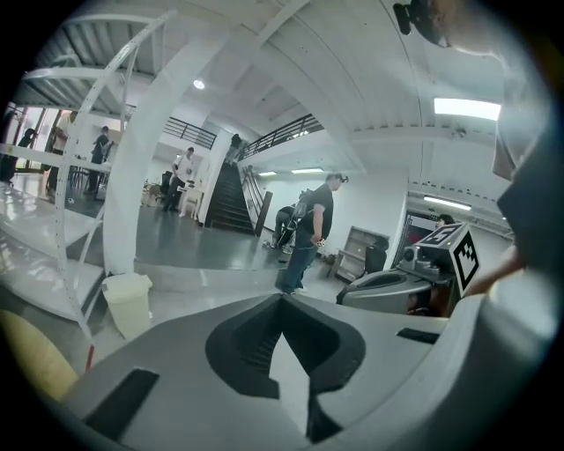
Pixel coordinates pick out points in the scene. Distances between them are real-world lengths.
- Estimate the distance that separates pixel <207, 232> and pixel <325, 208>.
- Roughly 2.24 metres
- Is distance camera to pixel <325, 208> smaller than 3 metres? Write 1 for yes and 0 for no.
- 1
- How distant is pixel <354, 220> from pixel <405, 241>?
- Roughly 1.82 metres
- Please report the distance between the lens and pixel <367, 230>.
- Roughly 2.65 metres
